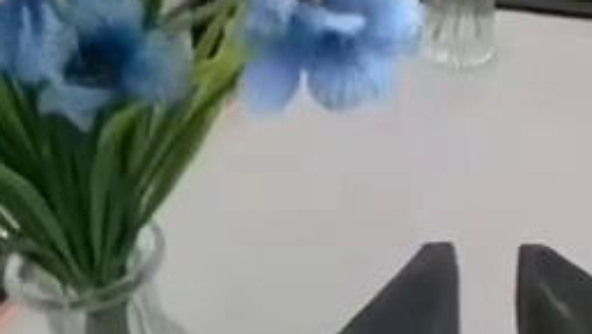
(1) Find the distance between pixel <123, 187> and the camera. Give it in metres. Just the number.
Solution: 0.224
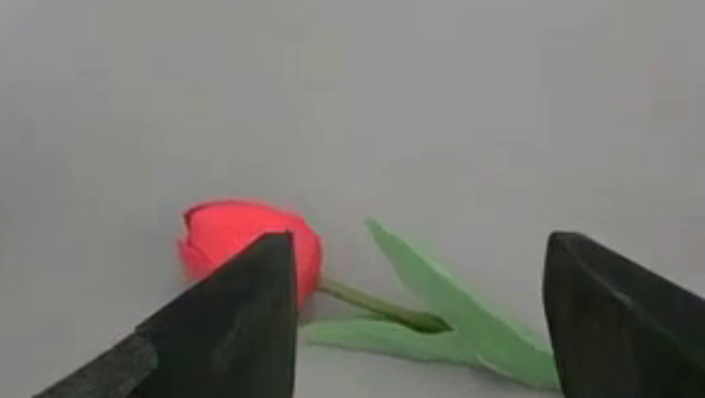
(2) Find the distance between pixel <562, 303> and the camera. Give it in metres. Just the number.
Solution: 0.100
